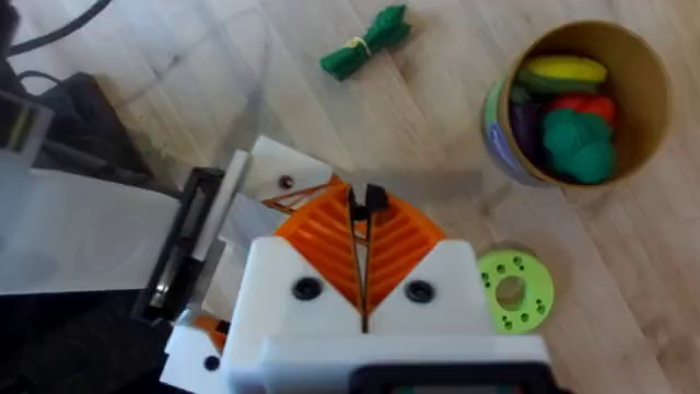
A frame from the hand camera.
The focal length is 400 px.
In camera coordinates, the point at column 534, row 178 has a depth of 44.0cm.
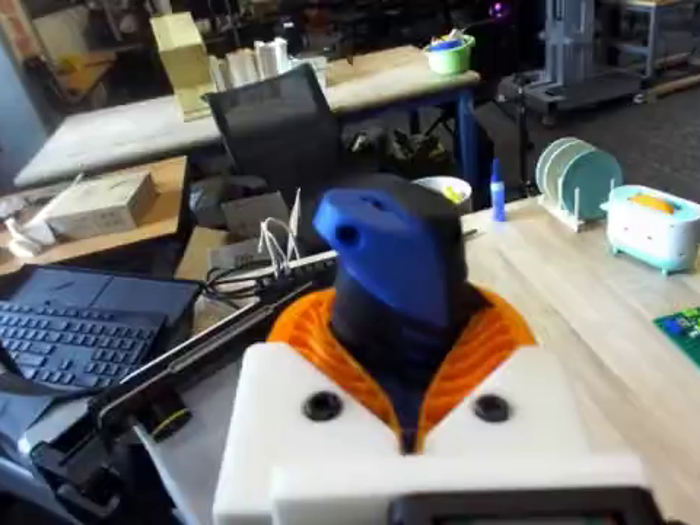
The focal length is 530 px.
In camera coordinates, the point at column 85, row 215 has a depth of 142.1cm.
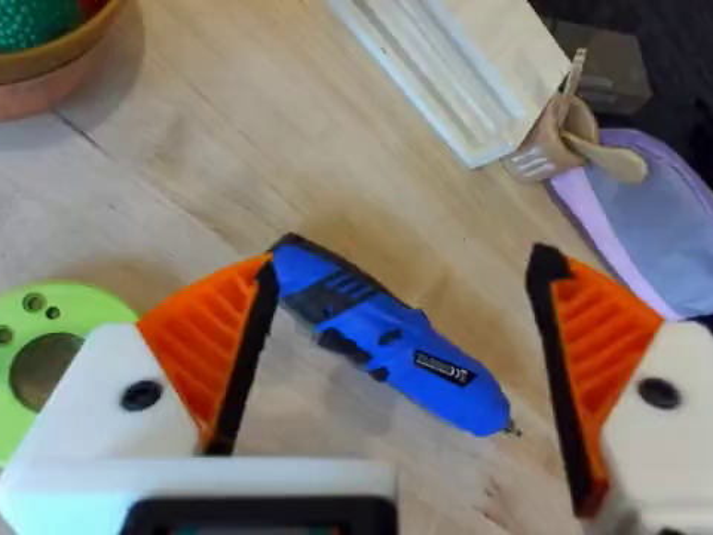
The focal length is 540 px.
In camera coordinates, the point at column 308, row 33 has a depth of 39.7cm.
